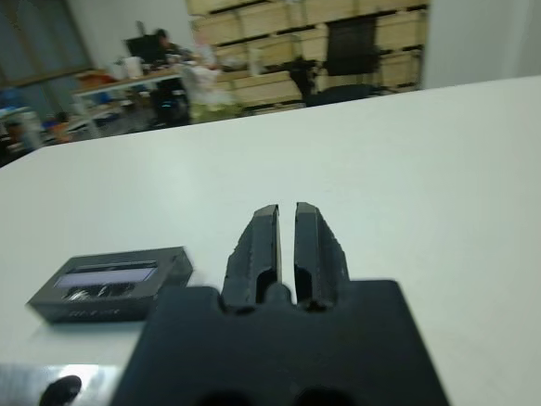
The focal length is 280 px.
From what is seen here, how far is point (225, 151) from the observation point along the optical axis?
20.00 inches

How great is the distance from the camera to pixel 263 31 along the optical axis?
2630mm

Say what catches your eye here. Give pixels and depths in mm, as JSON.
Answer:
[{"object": "person", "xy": [161, 42], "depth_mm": 3566}, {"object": "lid", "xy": [105, 276], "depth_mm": 225}]

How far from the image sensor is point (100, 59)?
13.555 ft

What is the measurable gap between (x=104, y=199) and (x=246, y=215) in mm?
248

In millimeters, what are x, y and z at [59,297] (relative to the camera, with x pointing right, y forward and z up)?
(-162, 215, -73)

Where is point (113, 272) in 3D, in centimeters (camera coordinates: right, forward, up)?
(-12.8, 22.8, -5.7)

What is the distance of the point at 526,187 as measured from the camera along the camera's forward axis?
0.245m

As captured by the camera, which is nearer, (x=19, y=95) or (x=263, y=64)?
(x=263, y=64)

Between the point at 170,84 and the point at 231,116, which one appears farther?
the point at 170,84

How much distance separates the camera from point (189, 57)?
11.858 ft

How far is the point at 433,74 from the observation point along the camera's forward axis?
87.97 inches

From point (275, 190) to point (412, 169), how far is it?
165 mm

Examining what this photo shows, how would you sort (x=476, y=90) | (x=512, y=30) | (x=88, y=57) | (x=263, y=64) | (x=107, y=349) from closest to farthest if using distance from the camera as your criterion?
1. (x=107, y=349)
2. (x=476, y=90)
3. (x=512, y=30)
4. (x=263, y=64)
5. (x=88, y=57)

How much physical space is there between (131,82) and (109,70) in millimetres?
513

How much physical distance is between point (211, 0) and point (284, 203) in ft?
9.927

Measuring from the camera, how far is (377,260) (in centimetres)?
21.0

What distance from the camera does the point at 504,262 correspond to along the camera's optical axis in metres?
0.181
